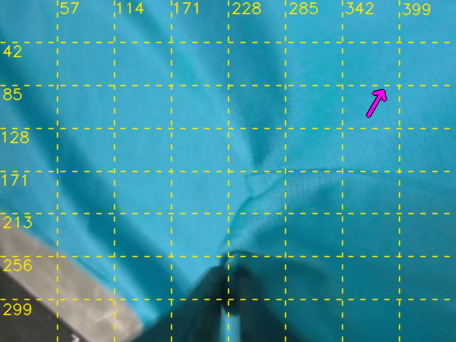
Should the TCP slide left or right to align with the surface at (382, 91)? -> right
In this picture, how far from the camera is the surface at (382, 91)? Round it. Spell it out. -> fifteen centimetres
